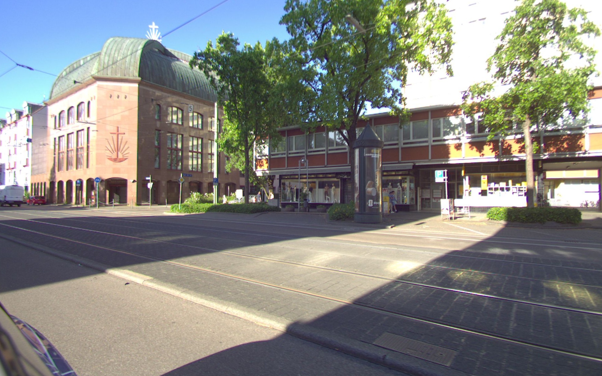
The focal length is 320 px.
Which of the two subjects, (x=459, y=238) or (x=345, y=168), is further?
(x=345, y=168)

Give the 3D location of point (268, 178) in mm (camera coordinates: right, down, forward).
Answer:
(-4118, -1201, 41008)

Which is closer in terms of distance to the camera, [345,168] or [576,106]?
[576,106]

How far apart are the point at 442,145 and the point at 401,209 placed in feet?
20.8

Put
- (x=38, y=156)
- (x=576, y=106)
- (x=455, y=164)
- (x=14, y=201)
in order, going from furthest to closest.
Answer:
(x=38, y=156)
(x=14, y=201)
(x=455, y=164)
(x=576, y=106)

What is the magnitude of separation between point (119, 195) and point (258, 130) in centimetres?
3196

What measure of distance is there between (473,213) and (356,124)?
11115 millimetres

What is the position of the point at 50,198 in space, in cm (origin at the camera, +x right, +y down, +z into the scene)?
(-4090, 164, 5127)

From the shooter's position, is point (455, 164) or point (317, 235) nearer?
point (317, 235)

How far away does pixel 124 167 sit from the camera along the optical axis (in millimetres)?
40918

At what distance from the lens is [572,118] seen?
20.1m

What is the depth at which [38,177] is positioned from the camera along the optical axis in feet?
179

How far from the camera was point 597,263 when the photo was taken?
6715mm

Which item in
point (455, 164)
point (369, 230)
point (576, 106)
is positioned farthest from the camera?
point (455, 164)

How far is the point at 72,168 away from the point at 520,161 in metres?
54.2

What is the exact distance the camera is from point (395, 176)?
2853cm

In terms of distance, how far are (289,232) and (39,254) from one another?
7837 millimetres

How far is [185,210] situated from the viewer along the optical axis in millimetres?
26683

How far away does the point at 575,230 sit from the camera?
14331mm

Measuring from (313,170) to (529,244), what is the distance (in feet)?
69.6

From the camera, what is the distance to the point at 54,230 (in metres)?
12.5

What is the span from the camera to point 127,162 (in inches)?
1610

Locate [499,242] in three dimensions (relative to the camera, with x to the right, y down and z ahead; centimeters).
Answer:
(650, 175, 1059)
